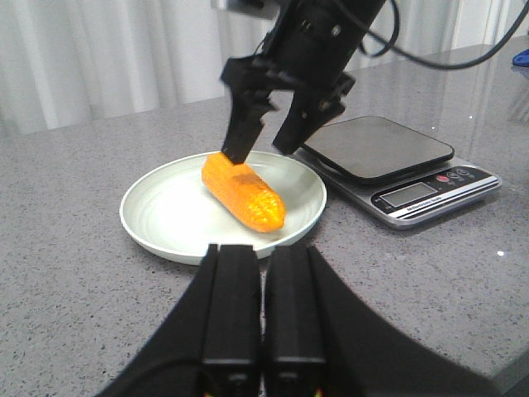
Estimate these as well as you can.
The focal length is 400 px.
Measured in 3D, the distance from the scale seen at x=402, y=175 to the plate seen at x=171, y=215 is 23.7 cm.
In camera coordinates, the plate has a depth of 40.6 cm.
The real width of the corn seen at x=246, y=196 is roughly 4.2 cm.
